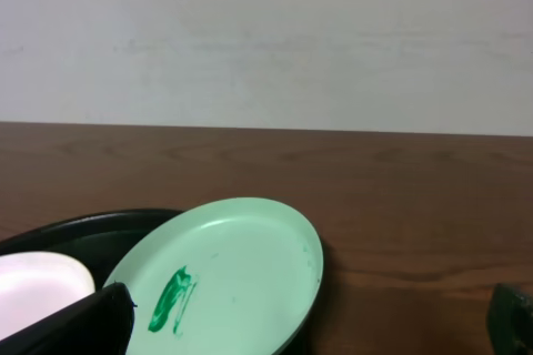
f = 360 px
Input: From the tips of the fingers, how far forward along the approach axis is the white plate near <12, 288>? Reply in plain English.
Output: Still 180 mm.
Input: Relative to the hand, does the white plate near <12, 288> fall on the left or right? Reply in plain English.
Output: Easy: left.
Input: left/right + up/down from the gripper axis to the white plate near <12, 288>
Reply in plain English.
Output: Move 264 mm to the left and 149 mm down.
